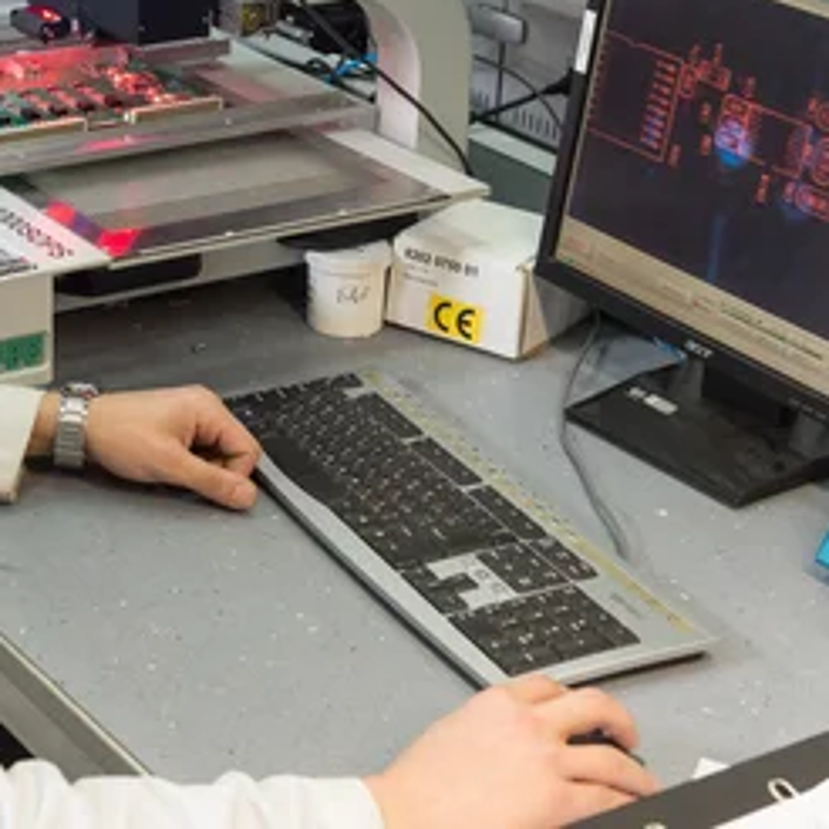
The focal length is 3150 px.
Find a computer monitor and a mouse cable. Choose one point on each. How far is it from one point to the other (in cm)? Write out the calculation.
Computer monitor: pixel (770, 200), depth ~ 228.3 cm
Mouse cable: pixel (577, 456), depth ~ 237.0 cm
Offset in the image plane ~ 23.3 cm
Depth offset = 237.0 - 228.3 = 8.7 cm
Straight-line distance = sqrt(offset in the image plane**2 + depth offset**2) = sqrt(23.3**2 + 8.7**2) = 24.9 cm
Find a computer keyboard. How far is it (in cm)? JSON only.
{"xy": [453, 537], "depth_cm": 222.0}
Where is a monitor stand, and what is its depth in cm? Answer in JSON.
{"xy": [719, 433], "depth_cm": 237.4}
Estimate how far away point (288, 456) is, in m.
2.34
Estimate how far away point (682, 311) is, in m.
2.36
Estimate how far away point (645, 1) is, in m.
2.37
